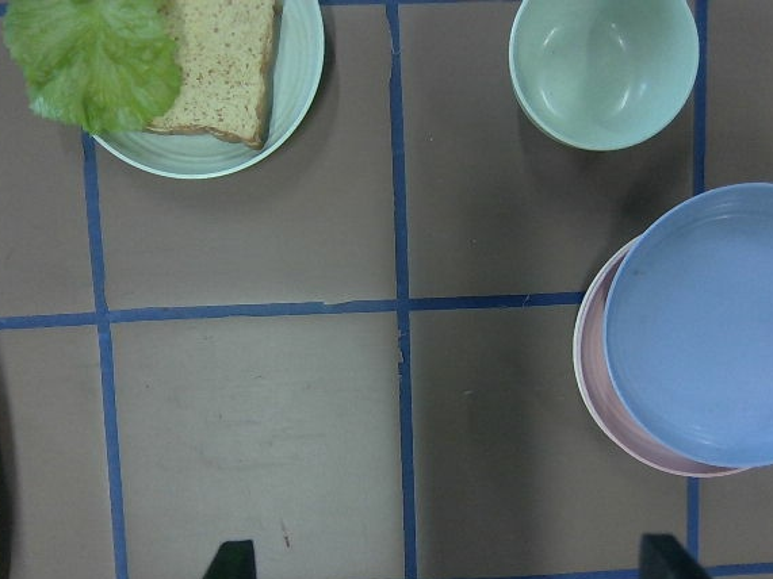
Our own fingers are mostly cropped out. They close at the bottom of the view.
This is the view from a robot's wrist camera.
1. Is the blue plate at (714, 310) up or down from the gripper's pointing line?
up
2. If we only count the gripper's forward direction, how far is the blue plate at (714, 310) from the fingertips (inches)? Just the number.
12.6
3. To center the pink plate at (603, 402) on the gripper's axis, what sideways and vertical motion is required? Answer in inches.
right 5.9, down 1.6
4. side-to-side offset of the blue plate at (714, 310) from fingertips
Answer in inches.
right 8.9
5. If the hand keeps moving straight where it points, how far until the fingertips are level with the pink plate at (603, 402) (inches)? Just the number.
13.3
